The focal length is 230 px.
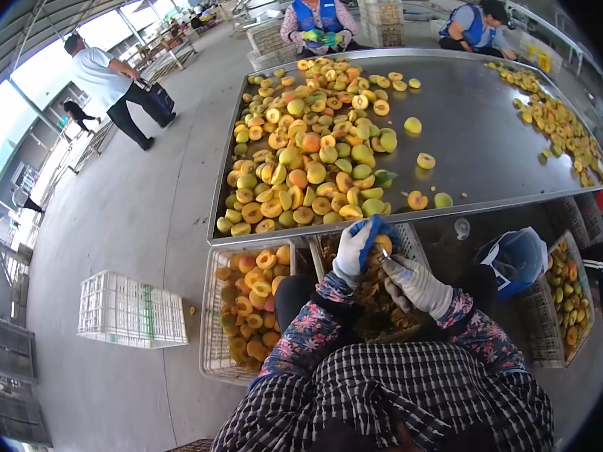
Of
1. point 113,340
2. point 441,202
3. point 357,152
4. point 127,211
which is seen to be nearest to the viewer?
point 441,202

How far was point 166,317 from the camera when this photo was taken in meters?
0.941

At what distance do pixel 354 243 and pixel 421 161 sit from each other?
45.2cm

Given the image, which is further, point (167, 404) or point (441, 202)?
point (167, 404)

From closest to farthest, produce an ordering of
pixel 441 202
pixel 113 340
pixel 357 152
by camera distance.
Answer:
pixel 441 202, pixel 357 152, pixel 113 340

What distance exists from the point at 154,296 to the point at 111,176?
7.791ft

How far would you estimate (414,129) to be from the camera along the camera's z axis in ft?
2.443

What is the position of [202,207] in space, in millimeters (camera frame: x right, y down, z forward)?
(-669, -130, 1481)

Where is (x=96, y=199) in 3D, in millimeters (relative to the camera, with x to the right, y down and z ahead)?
(-2594, -355, 2080)

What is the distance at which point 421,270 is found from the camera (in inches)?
13.53

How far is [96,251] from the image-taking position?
1657 millimetres

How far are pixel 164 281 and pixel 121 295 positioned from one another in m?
0.539

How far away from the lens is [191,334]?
3.377 ft

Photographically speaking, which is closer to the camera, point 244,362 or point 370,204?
point 370,204

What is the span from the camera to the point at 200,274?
1.222 meters

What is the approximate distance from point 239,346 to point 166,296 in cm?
52.1

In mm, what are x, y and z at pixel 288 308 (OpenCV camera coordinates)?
(-30, 194, 521)

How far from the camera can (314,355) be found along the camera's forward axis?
14.40 inches

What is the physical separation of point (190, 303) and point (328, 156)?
1.046 metres

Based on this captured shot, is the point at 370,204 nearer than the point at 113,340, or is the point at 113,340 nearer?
the point at 370,204

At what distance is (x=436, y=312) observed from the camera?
1.074ft

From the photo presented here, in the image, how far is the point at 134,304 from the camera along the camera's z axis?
0.785m

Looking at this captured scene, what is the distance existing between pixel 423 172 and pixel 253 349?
34.48 inches
